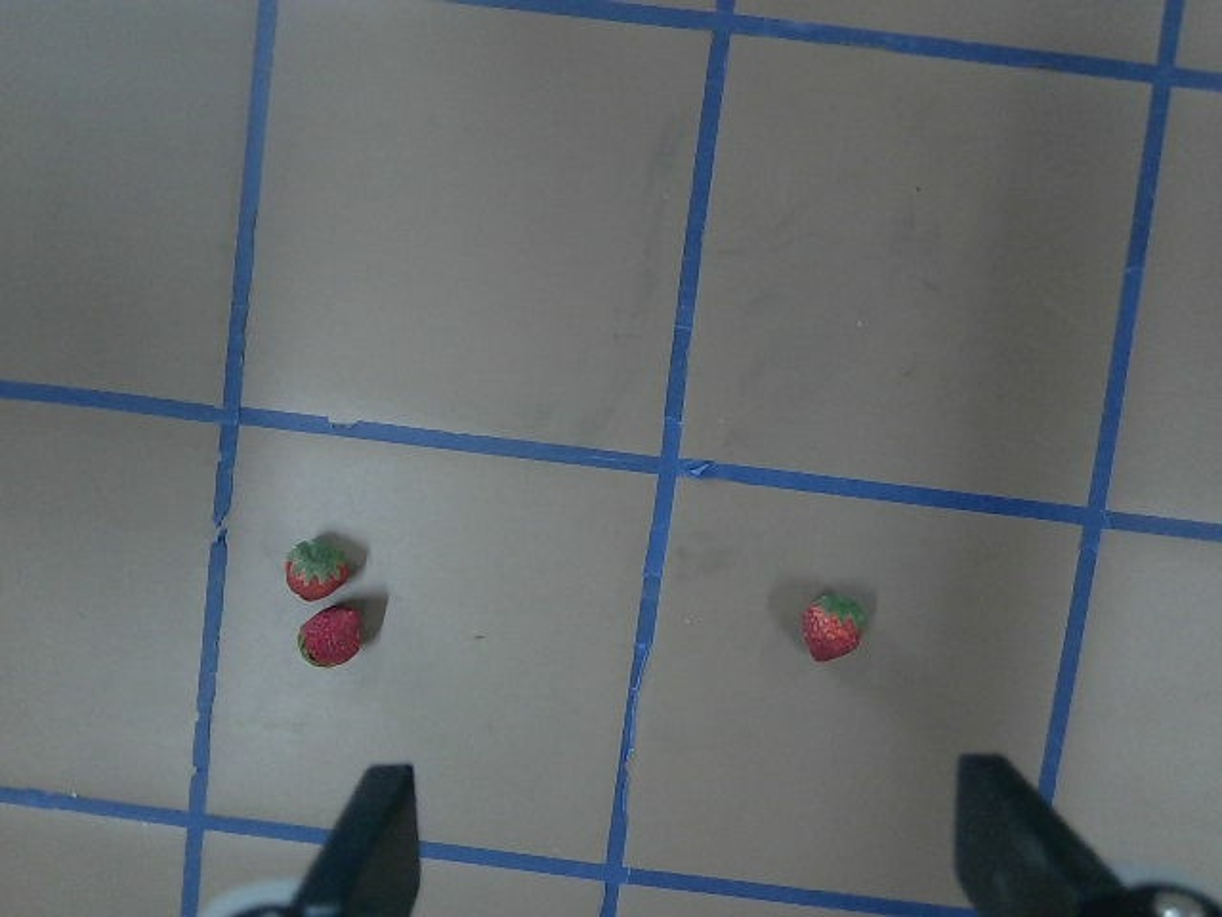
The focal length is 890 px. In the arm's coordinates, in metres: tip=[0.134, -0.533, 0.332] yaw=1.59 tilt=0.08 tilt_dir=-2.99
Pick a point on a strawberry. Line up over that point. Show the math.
Strawberry: at (316, 568)
Where the gripper would land: (649, 550)
Error right in the picture ≈ -0.176 m
Error up in the picture ≈ -0.003 m
Picture right, in the arm's axes = (cos(yaw), sin(yaw)) = (cos(1.59), sin(1.59)) = (-0.019, 1.000)
Picture up, in the arm's axes = (-sin(yaw), cos(yaw)) = (-1.000, -0.019)
Move = error right · picture right + error up · picture up = -0.176 · (-0.019, 1.000) + (-0.003) · (-1.000, -0.019) = (0.006, -0.176) m
Target = tip + move = (0.134, -0.533) + (0.006, -0.176) = (0.140, -0.709) m
Distance to move = √(0.006² + (-0.176)²) = 0.176 m
Lined up before moving (within 0.02 m)? 0.176 ≥ 0.02, so no
